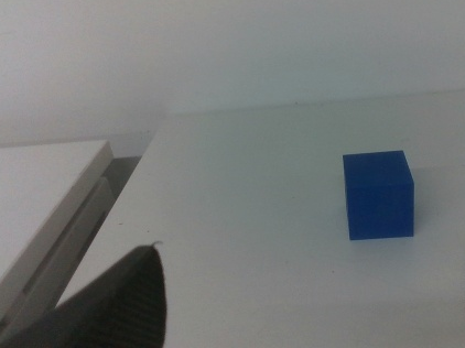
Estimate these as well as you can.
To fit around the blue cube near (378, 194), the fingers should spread 5.0 centimetres.
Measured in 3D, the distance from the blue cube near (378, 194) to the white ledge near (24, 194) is 37.7 centimetres.
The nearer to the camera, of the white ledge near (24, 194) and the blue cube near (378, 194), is the blue cube.
